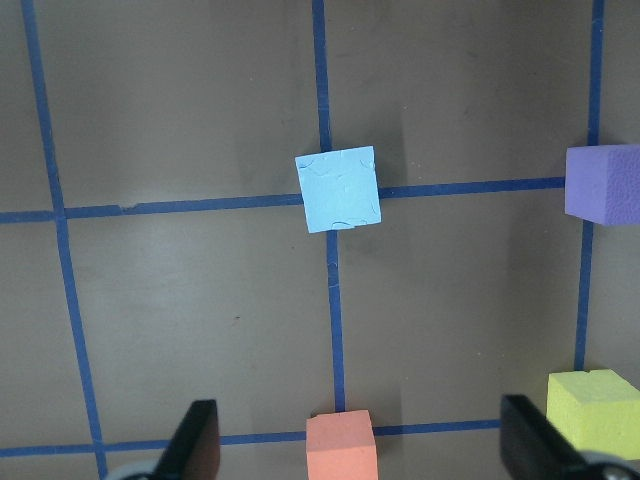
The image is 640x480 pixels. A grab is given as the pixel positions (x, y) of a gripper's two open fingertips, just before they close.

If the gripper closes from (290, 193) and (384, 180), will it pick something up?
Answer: Yes

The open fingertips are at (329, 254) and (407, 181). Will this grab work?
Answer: No

